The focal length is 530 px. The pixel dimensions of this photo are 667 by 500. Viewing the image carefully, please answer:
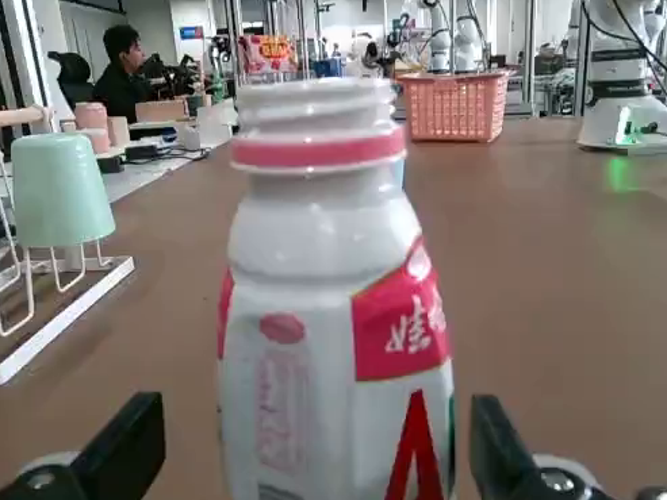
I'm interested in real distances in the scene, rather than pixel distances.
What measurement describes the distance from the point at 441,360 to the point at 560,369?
0.862 ft

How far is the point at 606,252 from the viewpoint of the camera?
54.3 centimetres

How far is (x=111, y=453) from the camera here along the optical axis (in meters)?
0.116

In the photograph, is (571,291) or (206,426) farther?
(571,291)

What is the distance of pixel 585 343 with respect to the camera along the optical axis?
376mm

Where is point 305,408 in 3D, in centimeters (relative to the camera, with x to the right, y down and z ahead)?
(-0.6, 3.4, 11.5)

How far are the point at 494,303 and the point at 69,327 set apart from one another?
0.368m

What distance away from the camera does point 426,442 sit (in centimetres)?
12.5

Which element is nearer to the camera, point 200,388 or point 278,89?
point 278,89

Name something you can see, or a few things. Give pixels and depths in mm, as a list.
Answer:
- bottle (334, 347): 111 mm

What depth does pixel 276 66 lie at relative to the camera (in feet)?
4.849

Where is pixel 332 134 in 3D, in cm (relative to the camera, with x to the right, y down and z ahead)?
(0.0, -2.4, 10.7)

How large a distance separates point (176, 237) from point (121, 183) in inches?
19.83

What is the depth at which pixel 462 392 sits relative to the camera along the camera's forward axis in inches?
13.09

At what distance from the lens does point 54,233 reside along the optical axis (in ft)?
1.377

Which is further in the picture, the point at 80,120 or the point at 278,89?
the point at 80,120

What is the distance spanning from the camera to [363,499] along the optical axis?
0.121 metres

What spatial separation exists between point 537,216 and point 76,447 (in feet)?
1.908
